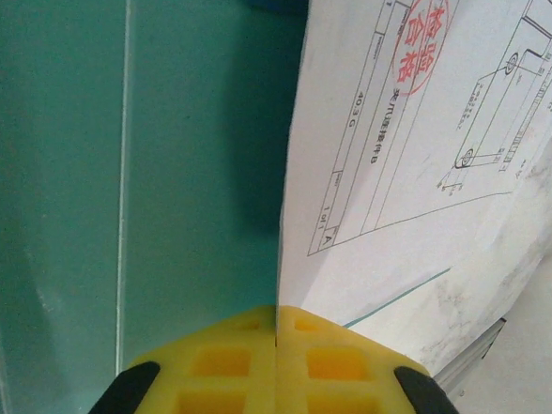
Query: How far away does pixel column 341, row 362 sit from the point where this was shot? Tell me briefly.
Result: Along the camera's viewing axis, pixel column 341, row 362 is 2.8 in out.
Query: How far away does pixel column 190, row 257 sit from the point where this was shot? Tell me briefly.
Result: Along the camera's viewing axis, pixel column 190, row 257 is 3.2 in out.
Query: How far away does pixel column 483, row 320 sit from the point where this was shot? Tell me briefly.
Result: Along the camera's viewing axis, pixel column 483, row 320 is 16.2 in out.
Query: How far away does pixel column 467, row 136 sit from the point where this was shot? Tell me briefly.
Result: Along the camera's viewing axis, pixel column 467, row 136 is 5.5 in out.
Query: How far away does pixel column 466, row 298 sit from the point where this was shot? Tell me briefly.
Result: Along the camera's viewing axis, pixel column 466, row 298 is 11.5 in out.
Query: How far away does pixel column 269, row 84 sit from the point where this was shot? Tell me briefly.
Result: Along the camera's viewing axis, pixel column 269, row 84 is 2.9 in out.
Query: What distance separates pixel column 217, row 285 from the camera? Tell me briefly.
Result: Pixel column 217, row 285 lies at roughly 3.6 in from the camera.
